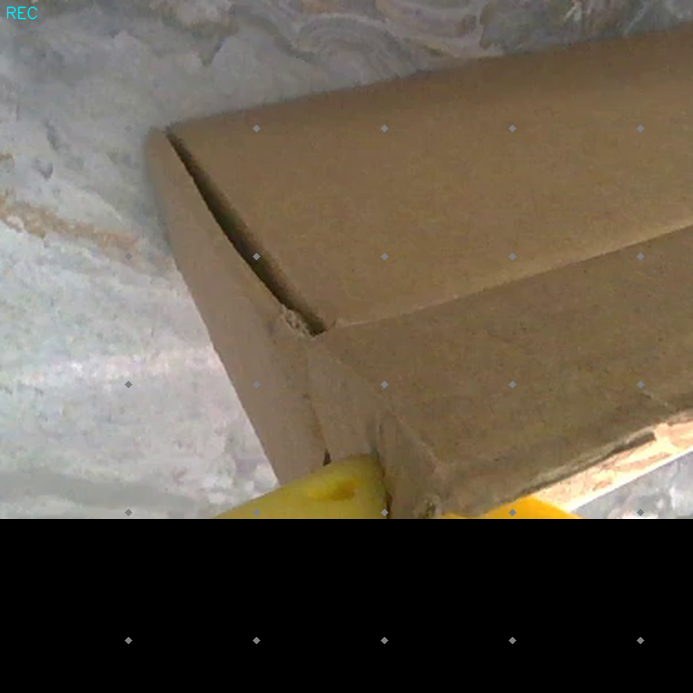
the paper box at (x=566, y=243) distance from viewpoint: 12.6cm
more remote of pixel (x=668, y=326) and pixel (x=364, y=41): Pixel (x=364, y=41)
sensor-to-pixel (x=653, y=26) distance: 31.0cm
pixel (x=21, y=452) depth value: 26.3cm
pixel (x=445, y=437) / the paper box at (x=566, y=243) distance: 5.6cm
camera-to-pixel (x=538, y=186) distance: 15.0cm
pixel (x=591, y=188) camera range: 14.7cm
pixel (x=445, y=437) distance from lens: 8.4cm
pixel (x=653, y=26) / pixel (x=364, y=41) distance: 14.1cm
